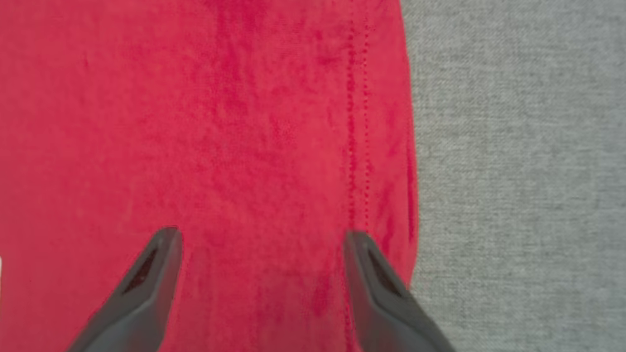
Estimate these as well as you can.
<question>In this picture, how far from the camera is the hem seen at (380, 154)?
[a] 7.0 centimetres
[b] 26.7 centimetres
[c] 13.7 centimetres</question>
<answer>[c] 13.7 centimetres</answer>
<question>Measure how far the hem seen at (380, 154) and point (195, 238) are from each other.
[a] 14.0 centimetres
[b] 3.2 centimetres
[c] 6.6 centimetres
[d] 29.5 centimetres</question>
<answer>[c] 6.6 centimetres</answer>
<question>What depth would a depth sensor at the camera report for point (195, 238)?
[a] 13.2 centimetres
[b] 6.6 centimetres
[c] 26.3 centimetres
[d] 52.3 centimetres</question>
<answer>[a] 13.2 centimetres</answer>
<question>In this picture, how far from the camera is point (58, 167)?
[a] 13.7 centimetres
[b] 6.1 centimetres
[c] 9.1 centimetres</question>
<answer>[a] 13.7 centimetres</answer>
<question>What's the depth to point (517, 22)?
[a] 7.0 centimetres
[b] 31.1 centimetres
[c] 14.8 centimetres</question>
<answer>[c] 14.8 centimetres</answer>
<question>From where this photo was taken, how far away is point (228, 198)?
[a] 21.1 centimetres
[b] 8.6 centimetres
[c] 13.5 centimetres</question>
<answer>[c] 13.5 centimetres</answer>
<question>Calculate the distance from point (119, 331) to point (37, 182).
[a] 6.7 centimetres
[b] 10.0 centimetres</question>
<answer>[b] 10.0 centimetres</answer>
